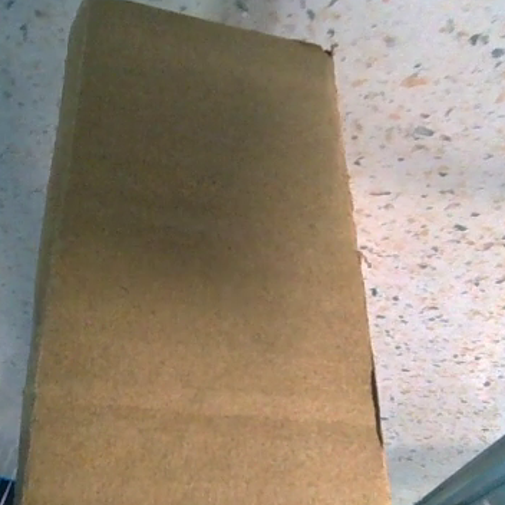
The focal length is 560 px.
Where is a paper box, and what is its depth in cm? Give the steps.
Location: (201, 347)
Edges: (35, 336), (369, 336)
Span in the image = 369 - 35 = 334 px
True span: about 4.8 cm
Depth = focal length * true span / span in the image = 560 * 4.8 / 334 = 8.0 cm
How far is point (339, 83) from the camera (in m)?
0.151
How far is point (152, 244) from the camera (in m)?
0.081
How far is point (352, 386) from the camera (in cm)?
8.1
